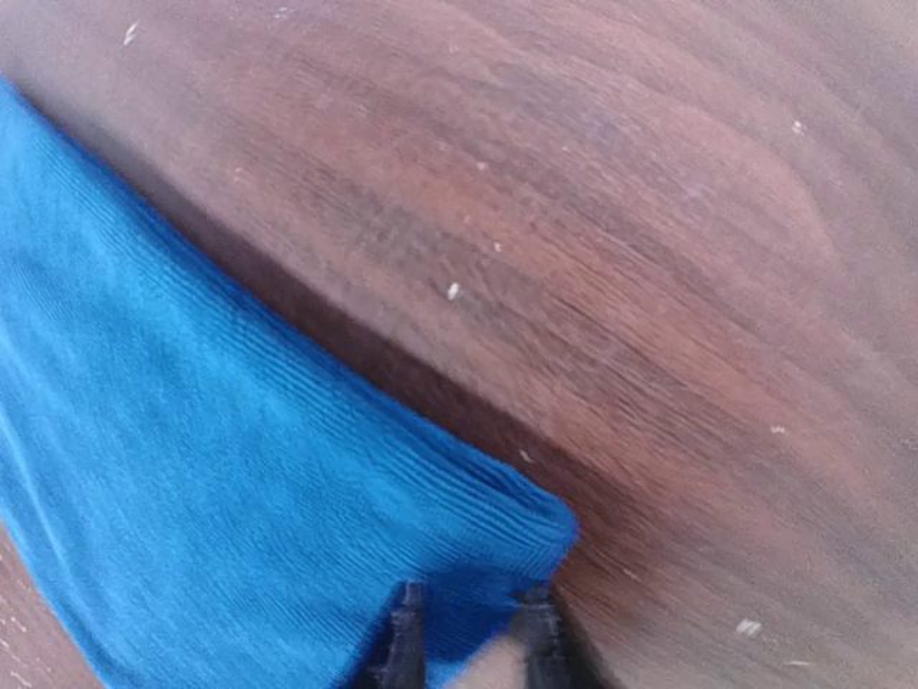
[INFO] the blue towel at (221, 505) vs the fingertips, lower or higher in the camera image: Higher.
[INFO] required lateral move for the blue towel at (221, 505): Left.
